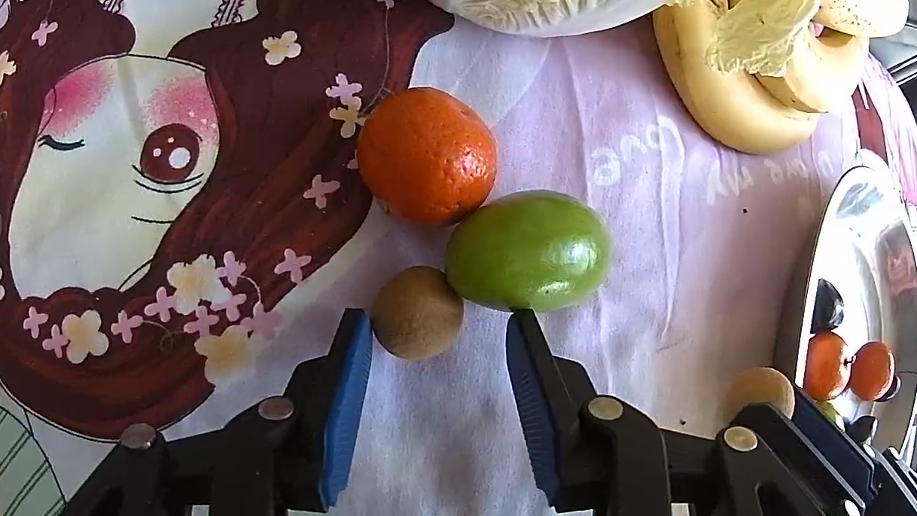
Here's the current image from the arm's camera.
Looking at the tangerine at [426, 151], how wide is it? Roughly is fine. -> Probably around 4 centimetres.
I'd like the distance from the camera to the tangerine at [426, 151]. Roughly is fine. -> Around 12 centimetres.
